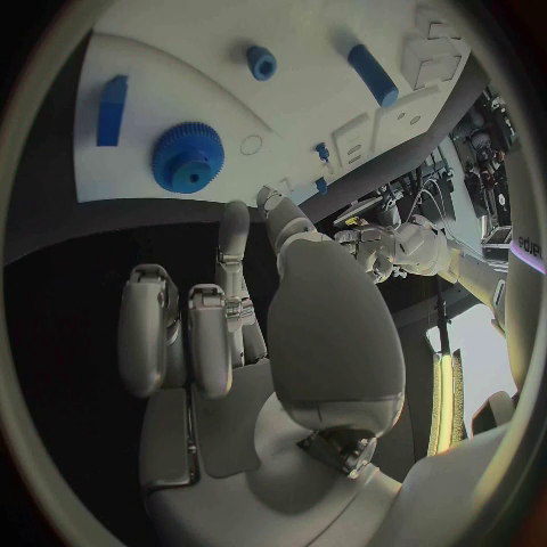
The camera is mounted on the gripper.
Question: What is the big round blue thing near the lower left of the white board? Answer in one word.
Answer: Gear

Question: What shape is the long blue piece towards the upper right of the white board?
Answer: A long cylinder

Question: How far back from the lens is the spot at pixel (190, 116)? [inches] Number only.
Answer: 3.1

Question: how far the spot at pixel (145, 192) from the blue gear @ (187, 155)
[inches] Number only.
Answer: 2.5

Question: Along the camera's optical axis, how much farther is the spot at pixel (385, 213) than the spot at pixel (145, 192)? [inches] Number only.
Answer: 45.2

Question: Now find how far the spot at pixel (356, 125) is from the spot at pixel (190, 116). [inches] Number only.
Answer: 7.3

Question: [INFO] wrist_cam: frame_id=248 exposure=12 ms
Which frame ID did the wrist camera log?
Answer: Frame ID 248

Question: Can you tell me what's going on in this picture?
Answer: A grey robotic hand is reaching towards a white board that holds several blue parts, including a toothed wheel and cylindrical pieces. Another robotic hand and arm can be seen on the right, with cables and equipment behind it. The view is through a round, wide-angle lens.

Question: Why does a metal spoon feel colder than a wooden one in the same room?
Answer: Metal conducts heat away from your hand faster than wood does.

